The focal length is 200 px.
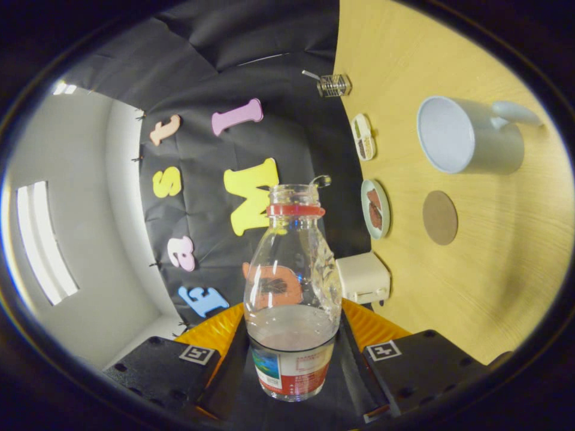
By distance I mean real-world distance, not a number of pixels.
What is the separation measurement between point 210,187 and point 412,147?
89.5 cm

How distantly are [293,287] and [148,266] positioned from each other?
1.67 metres

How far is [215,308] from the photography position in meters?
1.03

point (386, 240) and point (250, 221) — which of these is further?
point (250, 221)

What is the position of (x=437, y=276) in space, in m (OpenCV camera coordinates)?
(0.249, 0.114, 0.240)

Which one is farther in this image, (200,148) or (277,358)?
(200,148)

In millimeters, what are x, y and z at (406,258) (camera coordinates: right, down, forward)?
(268, 110, 375)

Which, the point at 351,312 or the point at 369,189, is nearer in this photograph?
the point at 351,312

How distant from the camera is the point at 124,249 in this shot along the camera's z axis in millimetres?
1290

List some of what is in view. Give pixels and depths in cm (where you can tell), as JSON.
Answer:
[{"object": "divided dish", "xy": [363, 136], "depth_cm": 54.4}, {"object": "clear uncapped bottle", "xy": [291, 287]}, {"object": "round brown coaster", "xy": [440, 217], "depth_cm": 23.0}, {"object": "wooden table", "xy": [505, 282]}, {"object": "pale blue cup", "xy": [470, 143]}, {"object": "clear holder", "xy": [333, 85]}]

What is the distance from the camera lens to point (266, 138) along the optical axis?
82.3 centimetres

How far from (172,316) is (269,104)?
193.6 centimetres

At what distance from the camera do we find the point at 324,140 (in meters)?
0.76

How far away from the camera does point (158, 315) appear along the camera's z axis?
133.6 cm

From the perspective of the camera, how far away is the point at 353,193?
2.444 feet

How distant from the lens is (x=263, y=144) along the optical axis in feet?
2.72

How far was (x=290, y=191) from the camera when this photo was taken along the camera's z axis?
101 mm

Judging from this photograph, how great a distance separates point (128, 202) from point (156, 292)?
0.90m
